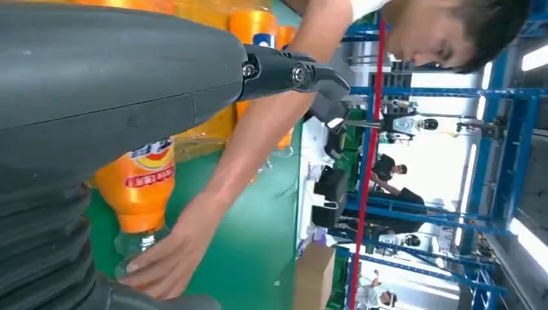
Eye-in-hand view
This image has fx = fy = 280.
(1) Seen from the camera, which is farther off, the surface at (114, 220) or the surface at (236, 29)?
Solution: The surface at (236, 29), I'd say.
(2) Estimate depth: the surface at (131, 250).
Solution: I'd estimate 31.5 cm.
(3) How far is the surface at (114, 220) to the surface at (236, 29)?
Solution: Approximately 36.3 cm.
